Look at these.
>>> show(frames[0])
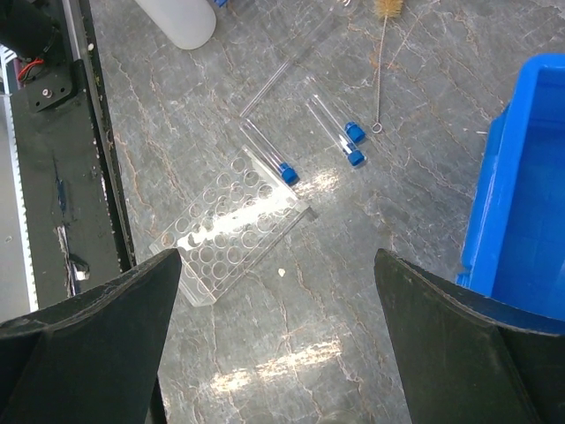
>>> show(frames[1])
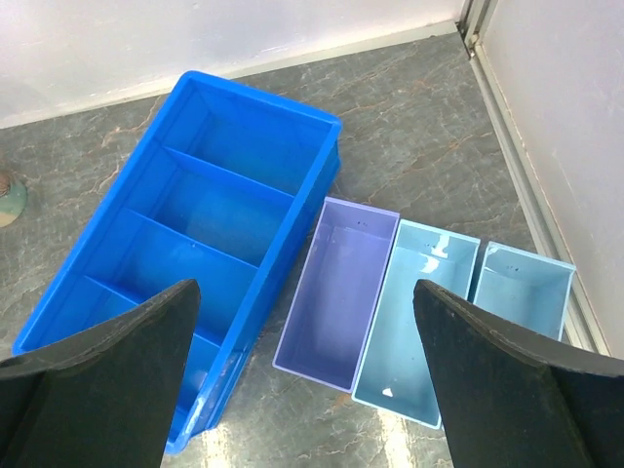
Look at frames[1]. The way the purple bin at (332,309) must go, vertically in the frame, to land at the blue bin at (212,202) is up.
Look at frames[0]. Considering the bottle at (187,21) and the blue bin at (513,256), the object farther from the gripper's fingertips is the bottle.
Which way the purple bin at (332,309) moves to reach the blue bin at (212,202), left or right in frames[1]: left.
